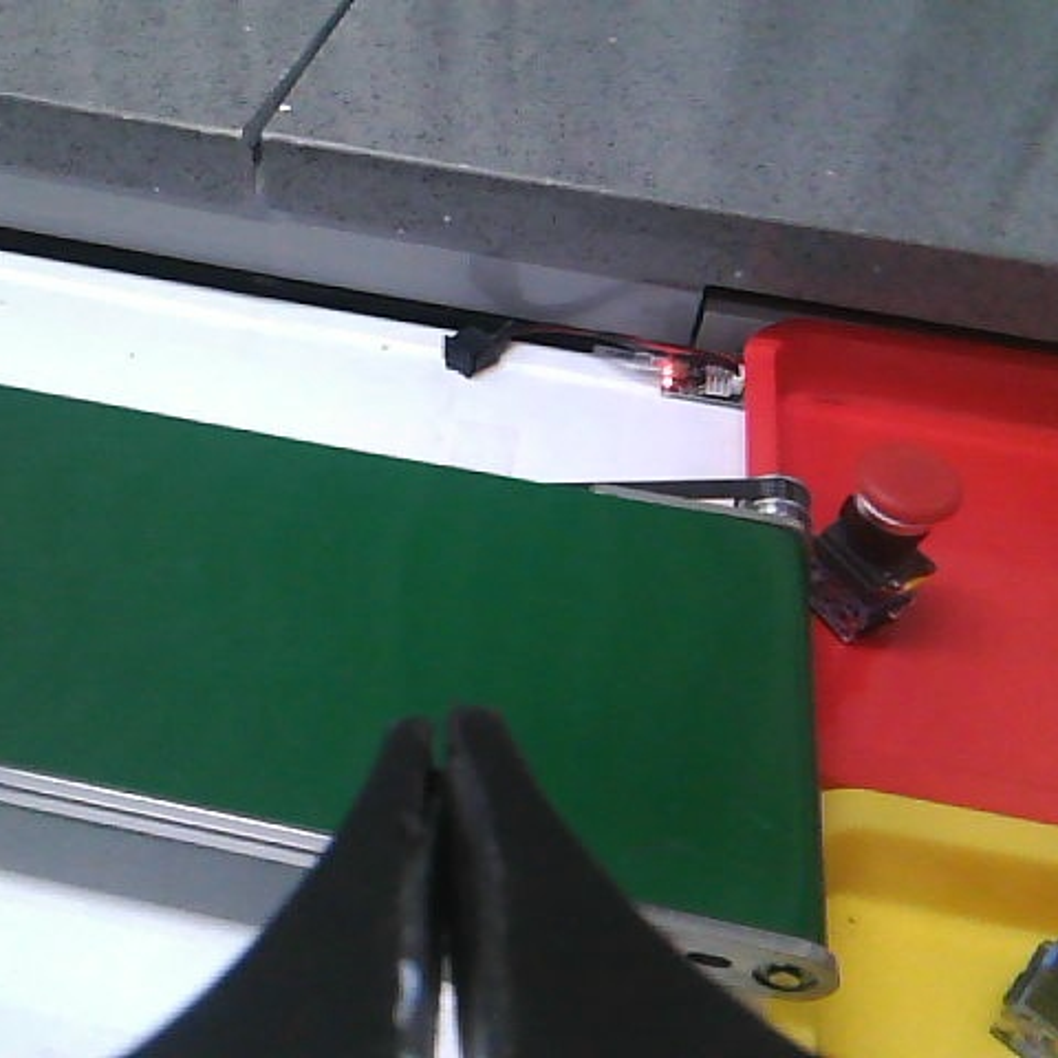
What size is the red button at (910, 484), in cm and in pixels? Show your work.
Actual span ≈ 3.5 cm
Edges: (858, 484), (959, 484)
Apparent span = 959 − 858 = 101 px
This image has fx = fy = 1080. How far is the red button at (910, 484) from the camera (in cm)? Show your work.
Depth = focal length × actual span / apparent span = 1080 × 3.5 / 101 = 37.4 cm
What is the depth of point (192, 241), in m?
0.57
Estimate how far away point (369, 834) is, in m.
0.09
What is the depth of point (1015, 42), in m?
0.63
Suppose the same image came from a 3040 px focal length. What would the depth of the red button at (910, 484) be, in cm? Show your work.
Depth = focal length × actual span / apparent span = 3040 × 3.5 / 101 = 105.3 cm
